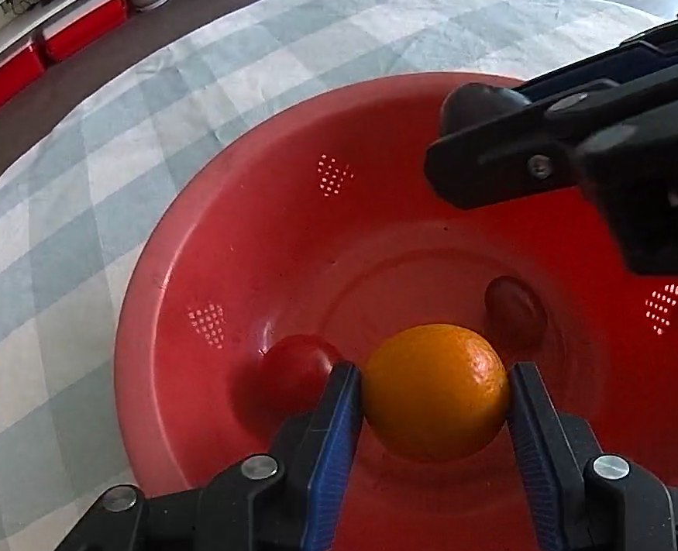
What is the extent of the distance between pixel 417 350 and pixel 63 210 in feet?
0.857

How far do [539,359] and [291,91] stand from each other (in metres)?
0.213

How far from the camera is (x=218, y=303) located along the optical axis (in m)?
0.172

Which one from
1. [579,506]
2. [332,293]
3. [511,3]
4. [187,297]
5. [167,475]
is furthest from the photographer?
[511,3]

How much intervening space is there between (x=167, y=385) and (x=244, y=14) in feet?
1.090

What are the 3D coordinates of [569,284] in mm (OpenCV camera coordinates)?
(88, 4, 168)

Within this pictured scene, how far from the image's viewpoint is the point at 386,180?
19.7 centimetres

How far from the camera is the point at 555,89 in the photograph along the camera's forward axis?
111mm

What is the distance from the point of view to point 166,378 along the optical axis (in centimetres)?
13.9

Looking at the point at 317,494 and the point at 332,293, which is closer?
the point at 317,494

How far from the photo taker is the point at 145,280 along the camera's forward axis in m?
0.151

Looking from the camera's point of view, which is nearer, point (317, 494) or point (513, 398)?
point (317, 494)

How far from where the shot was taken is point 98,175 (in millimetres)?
280

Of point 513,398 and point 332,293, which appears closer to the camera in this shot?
point 513,398

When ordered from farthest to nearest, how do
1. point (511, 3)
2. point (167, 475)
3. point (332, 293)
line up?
point (511, 3) > point (332, 293) > point (167, 475)

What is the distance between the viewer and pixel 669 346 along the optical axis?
123 millimetres

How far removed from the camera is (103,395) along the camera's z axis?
0.644ft

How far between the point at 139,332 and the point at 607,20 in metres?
0.351

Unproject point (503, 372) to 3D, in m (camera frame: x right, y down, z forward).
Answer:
(0.039, 0.024, 0.110)

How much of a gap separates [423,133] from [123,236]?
16.9 centimetres

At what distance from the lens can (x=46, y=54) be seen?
1.527m

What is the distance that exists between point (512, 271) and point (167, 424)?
0.139 m

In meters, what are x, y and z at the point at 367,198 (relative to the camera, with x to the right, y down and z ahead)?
(0.012, -0.032, 0.200)
